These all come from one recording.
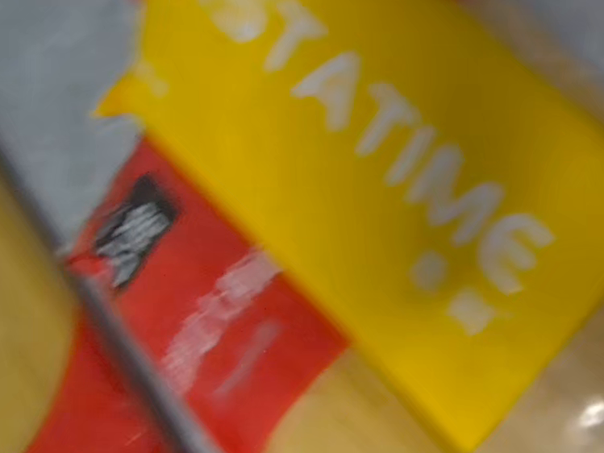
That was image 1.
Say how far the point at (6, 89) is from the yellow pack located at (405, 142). 21.4 centimeters
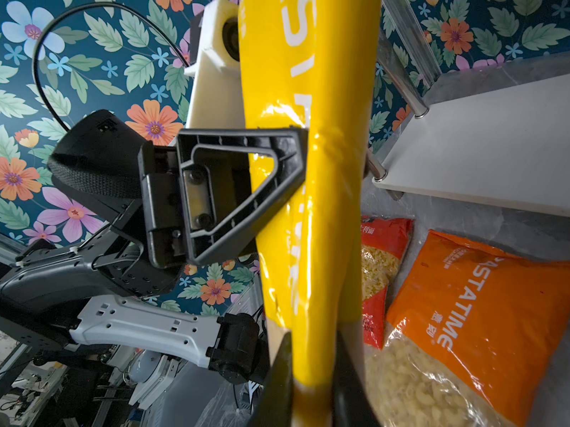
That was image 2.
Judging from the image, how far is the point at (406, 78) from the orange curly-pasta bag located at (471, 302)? 39.1 centimeters
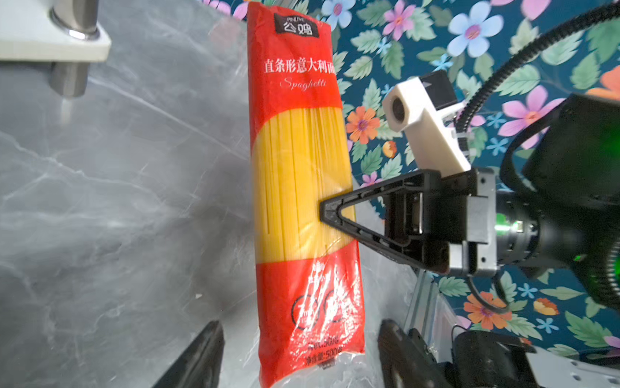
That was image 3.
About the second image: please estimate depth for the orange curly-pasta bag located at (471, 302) 24.4 centimeters
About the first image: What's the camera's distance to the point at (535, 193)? 10.7 centimeters
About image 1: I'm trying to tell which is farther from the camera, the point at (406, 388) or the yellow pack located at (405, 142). the point at (406, 388)
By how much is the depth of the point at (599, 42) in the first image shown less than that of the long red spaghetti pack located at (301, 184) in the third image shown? 4.1 centimeters
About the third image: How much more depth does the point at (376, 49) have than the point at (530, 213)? 40.3 centimeters
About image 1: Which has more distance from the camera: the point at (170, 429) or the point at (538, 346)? the point at (170, 429)
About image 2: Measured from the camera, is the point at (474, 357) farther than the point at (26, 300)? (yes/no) no
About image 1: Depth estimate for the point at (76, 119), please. 26.5 centimeters
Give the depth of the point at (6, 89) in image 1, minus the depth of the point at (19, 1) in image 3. 11.2 centimeters
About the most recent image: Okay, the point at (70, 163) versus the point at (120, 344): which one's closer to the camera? the point at (120, 344)
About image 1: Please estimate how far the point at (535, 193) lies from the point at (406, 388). 6.2 centimeters
